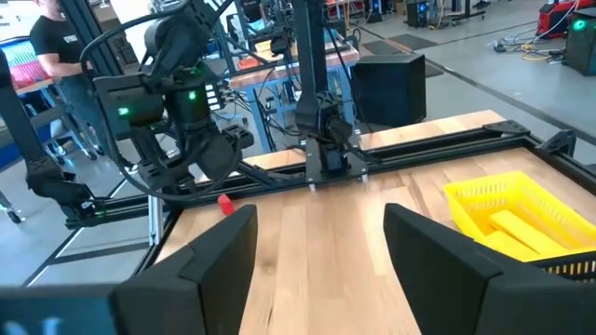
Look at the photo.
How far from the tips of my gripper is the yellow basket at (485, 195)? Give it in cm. 43 centimeters away.
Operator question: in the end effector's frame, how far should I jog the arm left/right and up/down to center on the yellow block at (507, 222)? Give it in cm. The sideways and vertical offset from the gripper's axis to the yellow block at (507, 222) is 28 centimeters to the right and 16 centimeters down.
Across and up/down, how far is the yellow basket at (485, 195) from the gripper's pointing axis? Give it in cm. Shift 27 centimeters to the right and 14 centimeters down.
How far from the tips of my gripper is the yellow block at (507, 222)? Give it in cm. 41 centimeters away.
